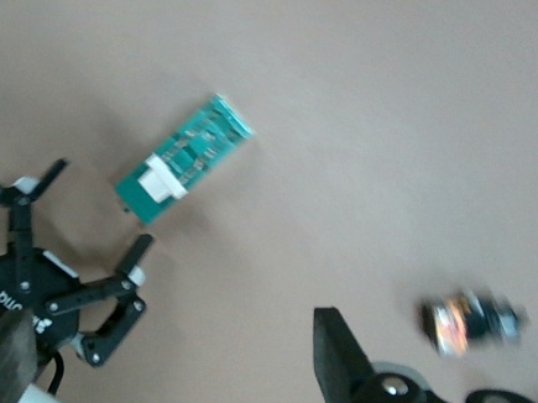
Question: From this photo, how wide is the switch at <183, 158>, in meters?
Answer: Approximately 0.044 m

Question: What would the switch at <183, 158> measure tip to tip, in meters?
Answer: Approximately 0.126 m

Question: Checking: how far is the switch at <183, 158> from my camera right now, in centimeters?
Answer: Approximately 39.6 cm

